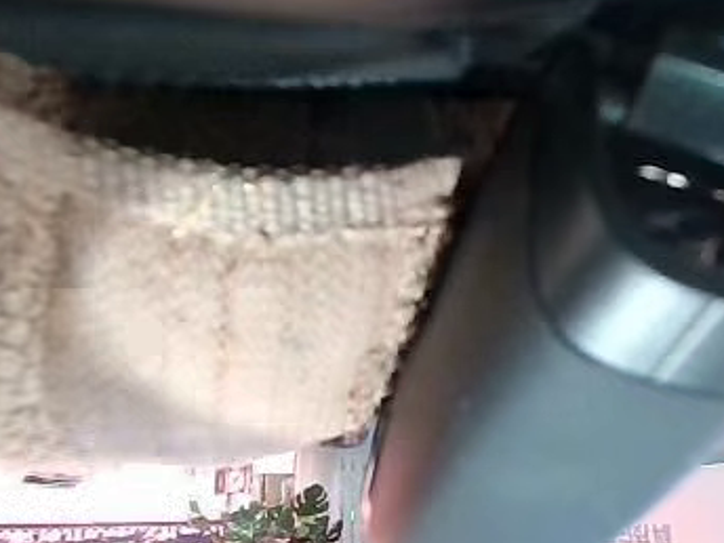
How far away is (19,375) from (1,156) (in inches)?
0.98

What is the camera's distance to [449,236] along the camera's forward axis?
7.2 centimetres

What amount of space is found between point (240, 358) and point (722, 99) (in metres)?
0.057

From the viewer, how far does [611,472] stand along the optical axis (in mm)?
72

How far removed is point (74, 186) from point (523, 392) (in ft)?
0.170

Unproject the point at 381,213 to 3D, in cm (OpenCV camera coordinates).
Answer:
(0.2, -0.6, 6.7)

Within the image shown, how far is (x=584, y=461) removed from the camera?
71 millimetres

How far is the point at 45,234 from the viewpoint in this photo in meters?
0.069

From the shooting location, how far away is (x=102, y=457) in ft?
0.273

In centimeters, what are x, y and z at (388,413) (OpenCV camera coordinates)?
(0.4, 2.0, 8.8)

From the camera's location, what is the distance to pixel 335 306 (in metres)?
0.074

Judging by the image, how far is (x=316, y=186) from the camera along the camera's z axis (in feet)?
0.216

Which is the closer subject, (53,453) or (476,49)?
(476,49)

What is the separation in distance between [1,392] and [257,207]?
0.129 feet

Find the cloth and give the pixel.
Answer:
(9,276)

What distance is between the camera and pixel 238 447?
0.279ft
